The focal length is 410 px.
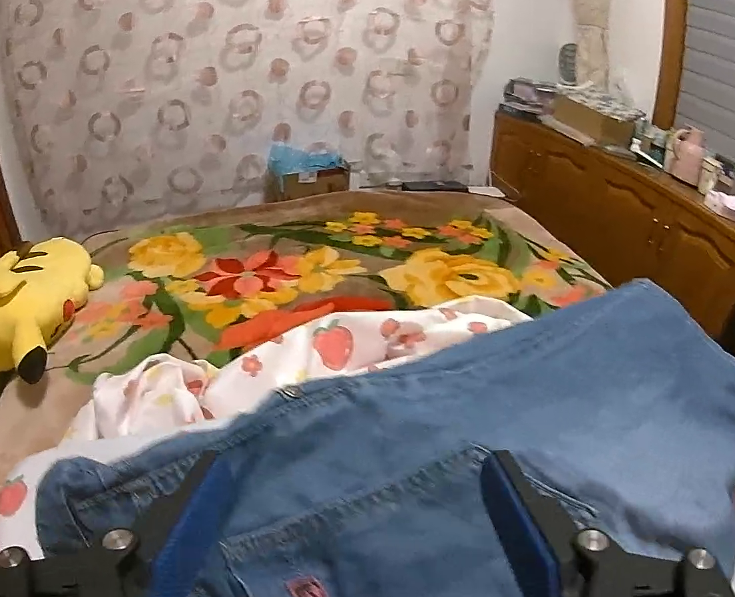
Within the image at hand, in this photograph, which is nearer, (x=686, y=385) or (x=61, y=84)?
(x=686, y=385)

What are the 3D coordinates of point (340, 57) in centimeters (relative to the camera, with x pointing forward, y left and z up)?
(158.4, 10.6, 105.4)

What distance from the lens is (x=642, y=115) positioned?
1382 millimetres

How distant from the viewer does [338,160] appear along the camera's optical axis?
5.668ft

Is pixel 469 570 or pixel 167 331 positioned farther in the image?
pixel 167 331

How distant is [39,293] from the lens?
591 millimetres

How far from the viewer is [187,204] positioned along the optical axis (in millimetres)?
1720

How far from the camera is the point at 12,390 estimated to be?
0.510 m

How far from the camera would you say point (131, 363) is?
0.599 metres

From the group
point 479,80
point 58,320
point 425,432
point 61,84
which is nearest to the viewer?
point 425,432

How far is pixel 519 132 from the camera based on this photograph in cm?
179.3

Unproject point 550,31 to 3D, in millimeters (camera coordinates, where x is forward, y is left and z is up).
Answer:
(1688, -946, 1430)

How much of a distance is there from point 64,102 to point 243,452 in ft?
6.184

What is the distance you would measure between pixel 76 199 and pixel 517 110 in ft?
6.844

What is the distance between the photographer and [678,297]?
1.137 metres

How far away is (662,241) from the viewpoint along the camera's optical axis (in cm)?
117.4

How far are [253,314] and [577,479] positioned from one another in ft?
2.250

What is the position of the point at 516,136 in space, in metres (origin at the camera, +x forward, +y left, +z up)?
(1.824, -0.716, 0.802)

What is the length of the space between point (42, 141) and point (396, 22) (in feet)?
5.307

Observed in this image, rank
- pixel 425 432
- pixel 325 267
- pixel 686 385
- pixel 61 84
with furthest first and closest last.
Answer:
1. pixel 61 84
2. pixel 325 267
3. pixel 686 385
4. pixel 425 432

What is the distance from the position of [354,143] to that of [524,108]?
82.5 cm

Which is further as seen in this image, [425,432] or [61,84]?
[61,84]

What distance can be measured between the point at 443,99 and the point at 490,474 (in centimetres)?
196.2
